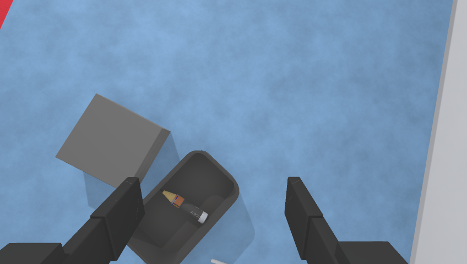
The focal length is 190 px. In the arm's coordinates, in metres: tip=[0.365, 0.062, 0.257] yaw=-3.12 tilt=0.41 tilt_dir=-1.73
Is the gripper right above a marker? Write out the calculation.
Marker: at (185, 206)
Spot straight below the gripper: (216, 165)
Offset right in the picture ≈ -0.052 m
Offset up in the picture ≈ -0.073 m
Picture right, in the arm's axes = (cos(yaw), sin(yaw)) = (cos(-3.12), sin(-3.12)) = (-1.000, -0.022)
Picture up, in the arm's axes = (-sin(yaw), cos(yaw)) = (0.022, -1.000)
Move = offset right × picture right + offset up × picture up = -0.052 × (-1.000, -0.022) + (-0.073) × (0.022, -1.000) = (0.050, 0.074) m
Goal = tip + move = (0.365, 0.062) + (0.050, 0.074) = (0.415, 0.136) m
Distance to move = √(0.050² + 0.074²) = 0.089 m
Lined up (within 0.02 m)? 0.089 ≥ 0.02, so no
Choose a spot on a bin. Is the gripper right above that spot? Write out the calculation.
Bin: at (173, 225)
Spot straight below the gripper: (216, 165)
Offset right in the picture ≈ -0.074 m
Offset up in the picture ≈ -0.110 m
Picture right, in the arm's axes = (cos(yaw), sin(yaw)) = (cos(-3.12), sin(-3.12)) = (-1.000, -0.022)
Picture up, in the arm's axes = (-sin(yaw), cos(yaw)) = (0.022, -1.000)
Move = offset right × picture right + offset up × picture up = -0.074 × (-1.000, -0.022) + (-0.110) × (0.022, -1.000) = (0.072, 0.112) m
Goal = tip + move = (0.365, 0.062) + (0.072, 0.112) = (0.437, 0.174) m
Distance to move = √(0.072² + 0.112²) = 0.133 m
Lined up (within 0.02 m)? 0.133 ≥ 0.02, so no
